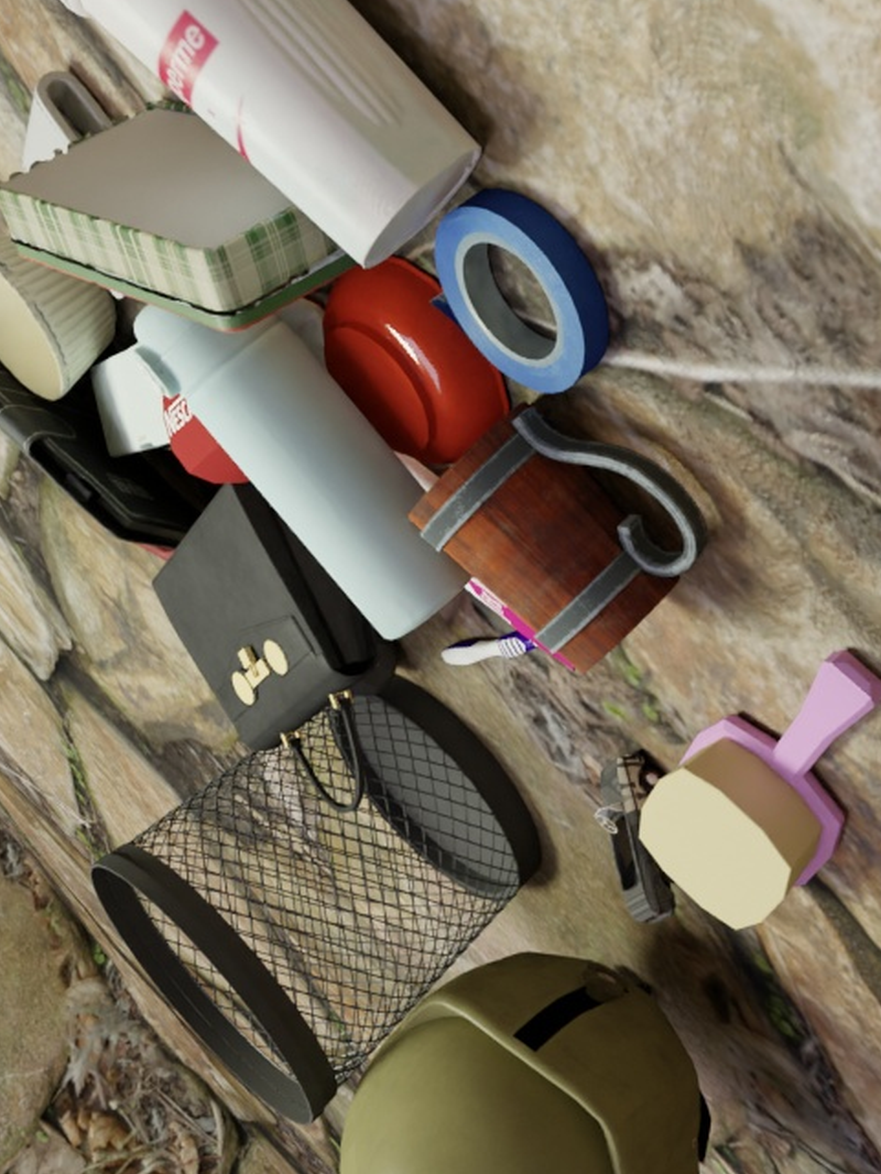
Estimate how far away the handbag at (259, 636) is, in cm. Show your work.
Edges: (202, 510), (324, 708)
Physical size parallel to the image plane ~ 14.3 cm
Apparent size = sqrt((324 - 202)**2 + (708 - 510)**2) = 233 px
Focal length ~ 1680 px
Depth = focal length * physical size / apparent size = 1680 * 14.3 / 233 = 103.1 cm
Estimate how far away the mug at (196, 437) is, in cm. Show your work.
Edges: (306, 298), (197, 479)
Physical size parallel to the image plane ~ 11.7 cm
Apparent size = sqrt((306 - 197)**2 + (479 - 298)**2) = 211 px
Depth = focal length * physical size / apparent size = 1680 * 11.7 / 211 = 93.2 cm
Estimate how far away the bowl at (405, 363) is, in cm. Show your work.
Edges: (341, 275), (475, 444)
Physical size parallel to the image plane ~ 10.9 cm
Apparent size = sqrt((475 - 341)**2 + (444 - 275)**2) = 216 px
Depth = focal length * physical size / apparent size = 1680 * 10.9 / 216 = 84.8 cm
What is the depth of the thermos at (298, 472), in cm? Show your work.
Edges: (155, 308), (427, 622)
Physical size parallel to the image plane ~ 21.0 cm
Apparent size = sqrt((427 - 155)**2 + (622 - 308)**2) = 415 px
Depth = focal length * physical size / apparent size = 1680 * 21.0 / 415 = 85.0 cm
